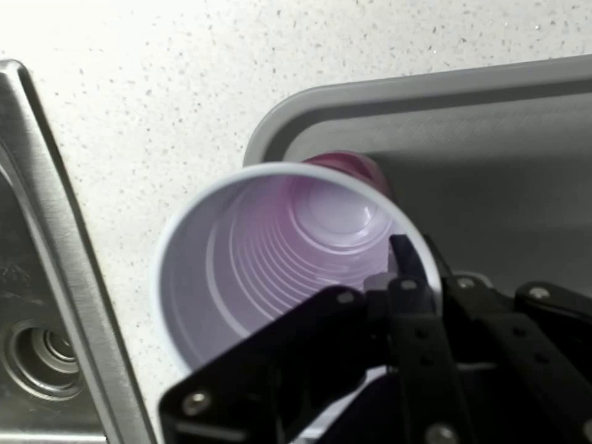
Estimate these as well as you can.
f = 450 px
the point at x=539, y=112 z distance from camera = 24.0 cm
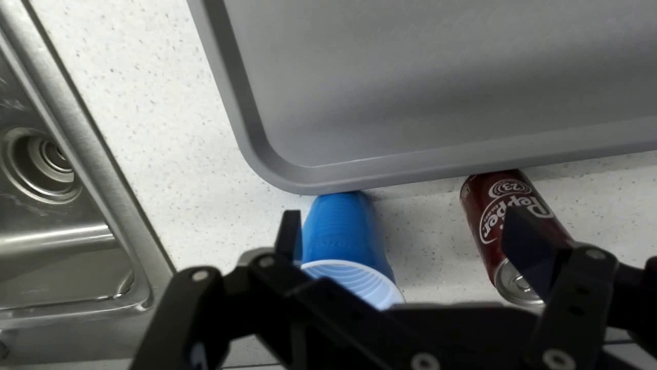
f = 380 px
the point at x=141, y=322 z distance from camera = 45.0 cm
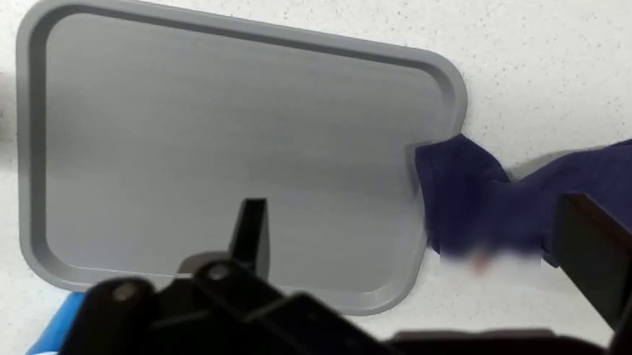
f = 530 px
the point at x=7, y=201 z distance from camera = 53.0 cm
